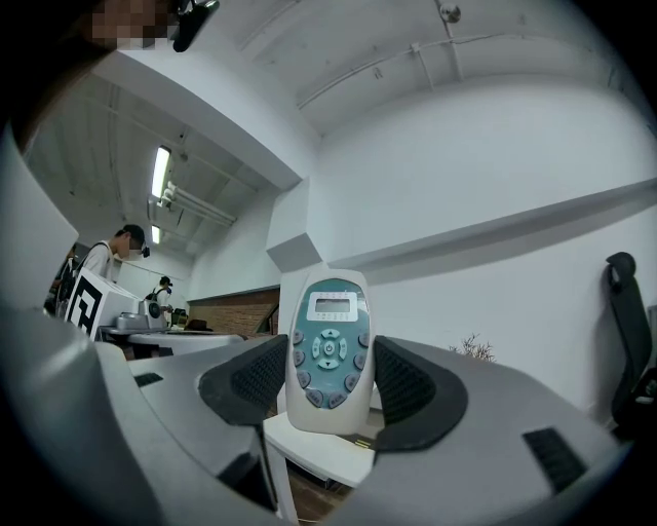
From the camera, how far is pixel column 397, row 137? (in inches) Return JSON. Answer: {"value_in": 36.9}
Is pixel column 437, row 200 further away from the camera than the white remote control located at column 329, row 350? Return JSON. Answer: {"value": true}
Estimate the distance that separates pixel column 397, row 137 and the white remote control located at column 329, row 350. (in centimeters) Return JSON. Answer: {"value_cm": 141.1}
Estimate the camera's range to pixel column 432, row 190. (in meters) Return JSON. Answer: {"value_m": 0.692}
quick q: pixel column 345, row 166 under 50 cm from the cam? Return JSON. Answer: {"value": false}
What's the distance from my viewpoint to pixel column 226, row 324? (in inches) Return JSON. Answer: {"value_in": 75.2}
